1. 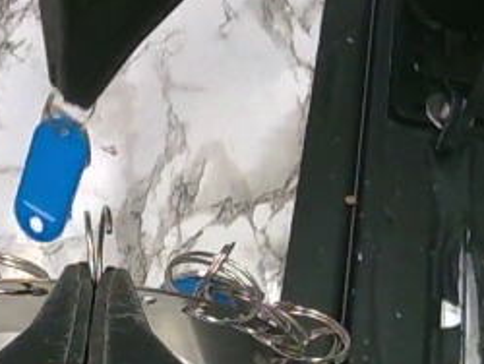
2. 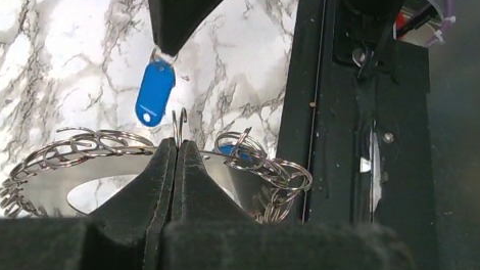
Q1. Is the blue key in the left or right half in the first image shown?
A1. Left

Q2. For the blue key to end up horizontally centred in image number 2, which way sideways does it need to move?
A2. Right

